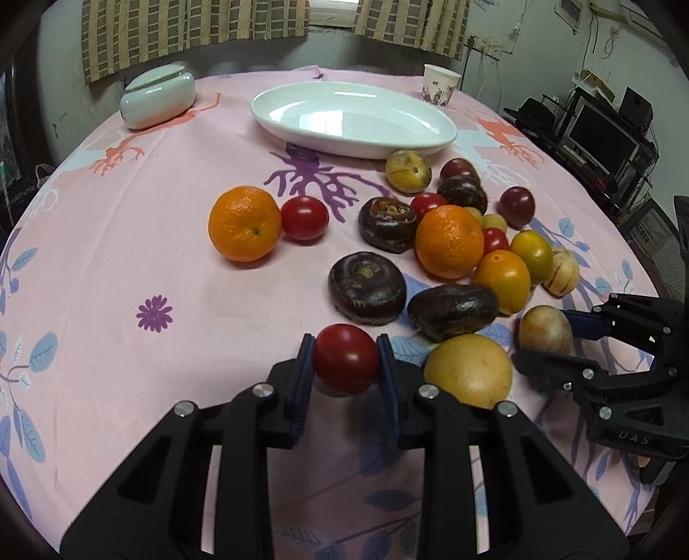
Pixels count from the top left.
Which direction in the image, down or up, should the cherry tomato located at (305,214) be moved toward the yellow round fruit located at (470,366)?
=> Down
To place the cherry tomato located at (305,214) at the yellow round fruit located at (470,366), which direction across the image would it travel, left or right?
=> Right
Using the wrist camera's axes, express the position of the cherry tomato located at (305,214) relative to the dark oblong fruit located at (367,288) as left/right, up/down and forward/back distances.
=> Left 1.4 in, up 1.7 in, forward 1.0 in
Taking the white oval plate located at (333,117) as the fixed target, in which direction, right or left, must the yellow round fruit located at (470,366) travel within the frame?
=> Left
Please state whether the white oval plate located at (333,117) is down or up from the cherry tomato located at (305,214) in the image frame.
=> Up
